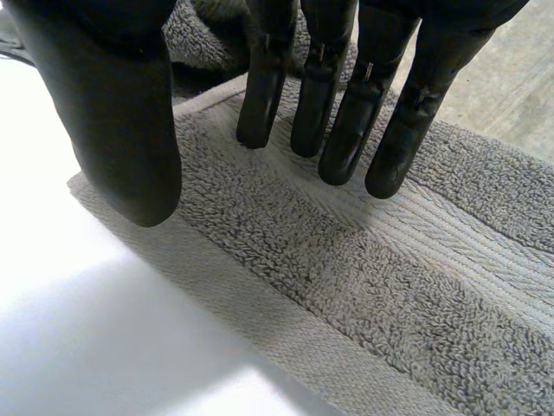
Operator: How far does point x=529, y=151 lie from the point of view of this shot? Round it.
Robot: Roughly 53 centimetres from the viewpoint.
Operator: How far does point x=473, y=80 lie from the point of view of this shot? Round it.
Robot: Roughly 58 centimetres from the viewpoint.
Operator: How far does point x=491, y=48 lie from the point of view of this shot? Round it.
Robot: Roughly 55 centimetres from the viewpoint.
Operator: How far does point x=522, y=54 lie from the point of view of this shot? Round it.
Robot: Roughly 53 centimetres from the viewpoint.
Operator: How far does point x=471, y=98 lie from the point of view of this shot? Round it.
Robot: Roughly 58 centimetres from the viewpoint.
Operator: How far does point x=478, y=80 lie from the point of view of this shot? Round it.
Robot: Roughly 57 centimetres from the viewpoint.
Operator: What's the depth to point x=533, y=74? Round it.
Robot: It's 52 centimetres away.
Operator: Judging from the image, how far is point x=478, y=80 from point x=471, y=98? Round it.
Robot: Around 3 centimetres, point to point.
